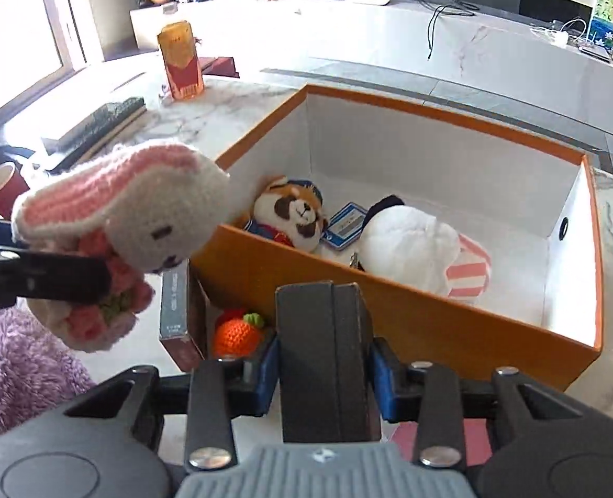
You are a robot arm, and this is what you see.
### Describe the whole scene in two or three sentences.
A large orange box with a white interior sits on a pale marbled surface, with plush toys and a small blue card inside it. In front of it, a gripper is at a dark box, and a knitted bunny toy is at the left beside another dark gripper part. A window and assorted items are in the background.

### Which is nearer in depth, the spot at pixel (x=324, y=358) or the orange cardboard box at pixel (x=437, y=338)?
spot at pixel (x=324, y=358)

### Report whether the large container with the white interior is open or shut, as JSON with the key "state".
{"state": "open"}

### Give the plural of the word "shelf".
shelves

### Okay, the point at (x=37, y=488) versus the point at (x=481, y=175): which one's closer to the camera?
point at (x=37, y=488)

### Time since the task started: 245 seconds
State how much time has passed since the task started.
245 seconds

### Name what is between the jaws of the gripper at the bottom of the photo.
a dark rectangular box

### In this picture, how far from the camera is the point at (x=351, y=82) (cm)?
160.9

### Which lies at the greater depth: the point at (x=370, y=365) or the point at (x=220, y=392)?
point at (x=370, y=365)

